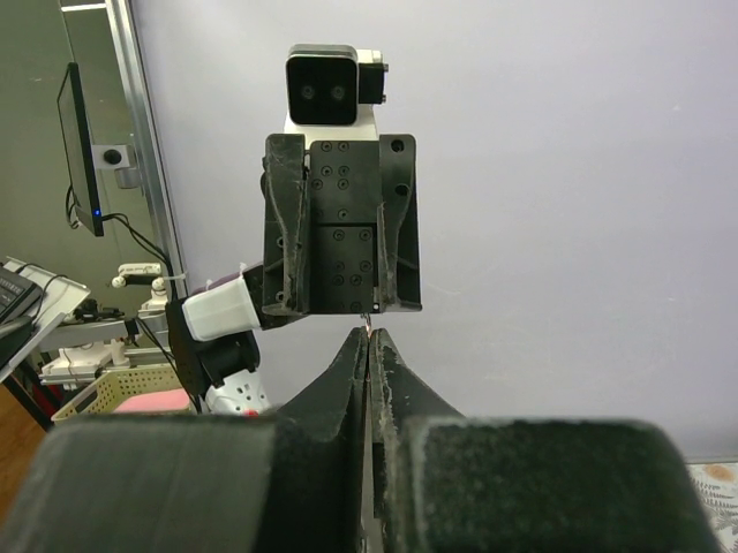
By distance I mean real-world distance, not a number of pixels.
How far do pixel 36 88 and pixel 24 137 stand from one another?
0.250 metres

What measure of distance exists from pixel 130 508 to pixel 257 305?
396 mm

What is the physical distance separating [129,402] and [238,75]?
811mm

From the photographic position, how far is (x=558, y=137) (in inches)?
27.03

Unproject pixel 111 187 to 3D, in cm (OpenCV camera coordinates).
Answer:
(-44.4, -16.0, 75.9)

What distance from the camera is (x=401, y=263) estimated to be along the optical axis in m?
0.251

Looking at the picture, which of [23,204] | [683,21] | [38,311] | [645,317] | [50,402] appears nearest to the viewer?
[38,311]

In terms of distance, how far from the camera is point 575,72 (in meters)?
0.659

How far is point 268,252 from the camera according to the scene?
24.7cm

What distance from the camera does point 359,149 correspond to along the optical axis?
0.258 meters

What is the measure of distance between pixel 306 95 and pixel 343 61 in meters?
0.029

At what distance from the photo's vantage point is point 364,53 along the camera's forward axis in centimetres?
27.8

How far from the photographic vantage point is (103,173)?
2.450 ft

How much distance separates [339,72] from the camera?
0.257m

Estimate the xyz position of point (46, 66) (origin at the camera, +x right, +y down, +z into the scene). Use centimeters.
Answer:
(-152.6, -100.9, 208.7)

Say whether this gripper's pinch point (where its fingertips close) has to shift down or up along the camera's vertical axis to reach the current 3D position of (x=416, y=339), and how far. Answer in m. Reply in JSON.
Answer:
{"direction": "down", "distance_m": 0.082}

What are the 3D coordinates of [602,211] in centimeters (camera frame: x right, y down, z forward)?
(36.6, -11.2, 71.5)

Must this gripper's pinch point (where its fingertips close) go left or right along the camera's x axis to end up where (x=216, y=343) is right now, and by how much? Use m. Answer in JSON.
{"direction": "left", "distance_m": 0.188}

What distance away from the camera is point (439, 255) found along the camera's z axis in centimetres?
74.5

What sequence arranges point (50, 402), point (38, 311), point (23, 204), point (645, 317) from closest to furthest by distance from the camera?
point (38, 311), point (645, 317), point (50, 402), point (23, 204)

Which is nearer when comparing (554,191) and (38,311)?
(38,311)

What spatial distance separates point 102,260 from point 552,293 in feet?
7.626

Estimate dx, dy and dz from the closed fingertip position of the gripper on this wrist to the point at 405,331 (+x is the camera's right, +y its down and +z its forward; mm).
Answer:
(56, 67, 635)

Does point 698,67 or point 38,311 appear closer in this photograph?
point 38,311

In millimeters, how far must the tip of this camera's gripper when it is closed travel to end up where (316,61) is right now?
178

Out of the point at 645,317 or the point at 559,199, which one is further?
the point at 645,317

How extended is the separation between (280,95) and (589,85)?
18.22 inches
